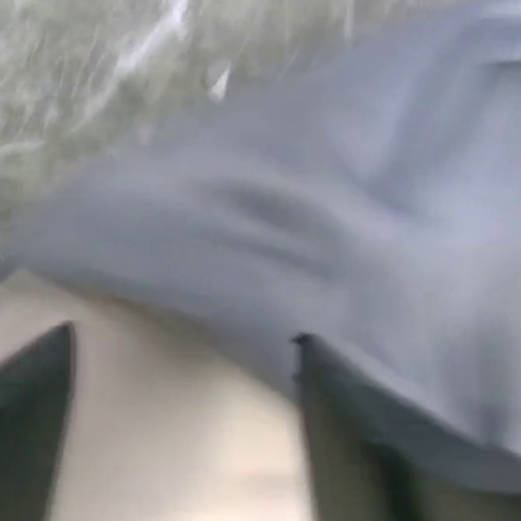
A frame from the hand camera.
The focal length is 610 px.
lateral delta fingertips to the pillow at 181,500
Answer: Left: 5 millimetres
